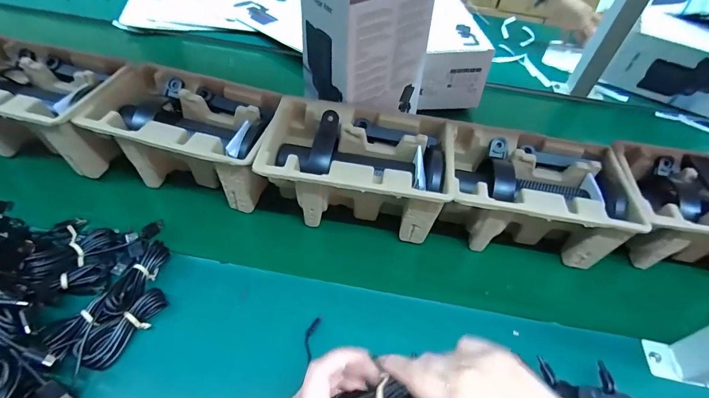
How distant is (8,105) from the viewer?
441 millimetres

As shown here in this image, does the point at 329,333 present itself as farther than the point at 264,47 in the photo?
No

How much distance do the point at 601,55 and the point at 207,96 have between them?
2.291ft

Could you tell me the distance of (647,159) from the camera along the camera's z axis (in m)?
0.503

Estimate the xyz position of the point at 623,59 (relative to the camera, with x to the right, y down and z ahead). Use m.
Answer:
(0.545, -0.283, 0.763)

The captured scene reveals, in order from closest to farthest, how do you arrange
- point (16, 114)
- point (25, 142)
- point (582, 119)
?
point (16, 114) < point (25, 142) < point (582, 119)

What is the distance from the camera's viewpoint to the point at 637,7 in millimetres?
635

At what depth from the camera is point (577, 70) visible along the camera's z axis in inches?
29.53

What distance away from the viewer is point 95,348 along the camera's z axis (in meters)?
0.364

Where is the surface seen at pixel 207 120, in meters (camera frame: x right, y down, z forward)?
(-0.200, -0.108, 0.514)

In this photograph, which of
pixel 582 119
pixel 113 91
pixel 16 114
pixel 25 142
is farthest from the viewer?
pixel 582 119

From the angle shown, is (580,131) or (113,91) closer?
(113,91)

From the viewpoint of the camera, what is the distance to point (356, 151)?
0.497 meters

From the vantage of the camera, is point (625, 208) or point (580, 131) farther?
point (580, 131)

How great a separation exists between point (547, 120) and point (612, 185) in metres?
0.405

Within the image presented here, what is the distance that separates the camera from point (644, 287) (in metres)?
0.548

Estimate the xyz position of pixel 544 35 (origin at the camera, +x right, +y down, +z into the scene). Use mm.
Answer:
(471, -406, 936)

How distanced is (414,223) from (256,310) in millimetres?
213

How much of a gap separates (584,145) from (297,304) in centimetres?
43.0

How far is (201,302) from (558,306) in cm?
48.6

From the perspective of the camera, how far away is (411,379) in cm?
26.4

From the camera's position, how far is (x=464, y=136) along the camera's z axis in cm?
51.0

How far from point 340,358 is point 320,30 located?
403 millimetres
